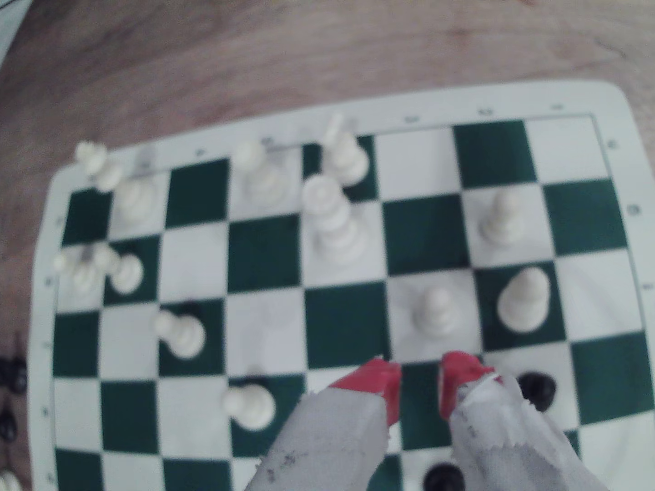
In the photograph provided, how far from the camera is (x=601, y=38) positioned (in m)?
0.274

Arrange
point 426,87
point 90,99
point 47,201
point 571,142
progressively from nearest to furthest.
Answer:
point 571,142 → point 426,87 → point 47,201 → point 90,99

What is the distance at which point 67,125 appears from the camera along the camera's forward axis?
1.100 feet

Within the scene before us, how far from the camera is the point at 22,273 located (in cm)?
29.6

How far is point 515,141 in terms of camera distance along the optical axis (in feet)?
0.845

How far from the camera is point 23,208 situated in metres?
0.316

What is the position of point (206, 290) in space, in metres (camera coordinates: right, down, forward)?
(-0.058, 0.021, 0.261)

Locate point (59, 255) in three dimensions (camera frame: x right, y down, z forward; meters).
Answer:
(-0.142, 0.004, 0.259)

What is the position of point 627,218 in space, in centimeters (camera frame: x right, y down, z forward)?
(13.8, -1.3, 23.0)

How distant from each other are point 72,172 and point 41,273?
67 mm

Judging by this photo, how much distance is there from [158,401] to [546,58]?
268 mm

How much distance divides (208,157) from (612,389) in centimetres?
23.0

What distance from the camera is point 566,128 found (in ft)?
0.835

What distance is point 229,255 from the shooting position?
0.265 metres

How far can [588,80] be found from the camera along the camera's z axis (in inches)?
10.40

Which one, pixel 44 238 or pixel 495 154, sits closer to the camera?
pixel 495 154

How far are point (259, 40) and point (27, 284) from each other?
207 mm

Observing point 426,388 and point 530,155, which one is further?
point 530,155

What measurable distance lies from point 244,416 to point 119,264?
0.104m

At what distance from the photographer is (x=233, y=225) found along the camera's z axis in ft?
0.891

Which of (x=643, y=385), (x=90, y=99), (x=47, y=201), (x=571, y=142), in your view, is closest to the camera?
(x=643, y=385)

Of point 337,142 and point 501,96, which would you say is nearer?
point 337,142

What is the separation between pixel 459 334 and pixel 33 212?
0.881ft
